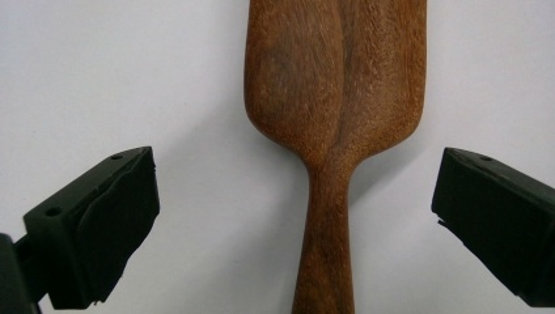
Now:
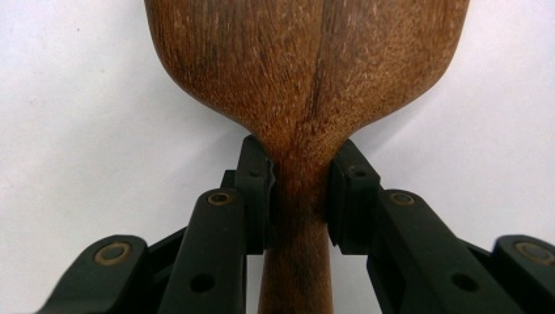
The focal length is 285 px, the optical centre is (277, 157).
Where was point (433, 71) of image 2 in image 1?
[409, 123]
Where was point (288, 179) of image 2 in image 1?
[322, 190]
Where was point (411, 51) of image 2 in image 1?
[394, 110]
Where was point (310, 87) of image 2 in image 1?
[337, 125]
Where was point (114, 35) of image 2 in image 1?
[208, 108]
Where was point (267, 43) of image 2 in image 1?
[312, 103]
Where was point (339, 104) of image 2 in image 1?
[354, 137]
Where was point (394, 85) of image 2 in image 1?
[386, 129]
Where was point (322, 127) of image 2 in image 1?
[344, 151]
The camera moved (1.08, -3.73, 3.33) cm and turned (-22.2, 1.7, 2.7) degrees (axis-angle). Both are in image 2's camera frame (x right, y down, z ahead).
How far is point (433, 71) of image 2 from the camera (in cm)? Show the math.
Same point in image 1: (409, 123)
Lens distortion: small
Without the rotation = (409, 123) rotated by (22.2, -1.7, -2.7) degrees = (411, -7)
Parallax in y = -7 - 71 = -78 px
Pixels from centre = -7 - 157 = -164 px
Depth = (focal length * move down - pixels from centre * move ahead) / parallax = (285 * (-3.73) - (-164) * 3.33) / (-78) = (-1063.05 - (-546.12)) / (-78) = -516.93 / (-78) = 6.6 cm
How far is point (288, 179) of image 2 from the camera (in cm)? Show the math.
Same point in image 1: (322, 190)
Lens distortion: small
Without the rotation = (322, 190) rotated by (22.2, -1.7, -2.7) degrees = (313, 76)
Parallax in y = 76 - 179 = -103 px
Pixels from centre = 76 - 157 = -81 px
Depth = (focal length * move down - pixels from centre * move ahead) / parallax = (285 * (-3.73) - (-81) * 3.33) / (-103) = (-1063.05 - (-269.73)) / (-103) = -793.32 / (-103) = 7.7 cm
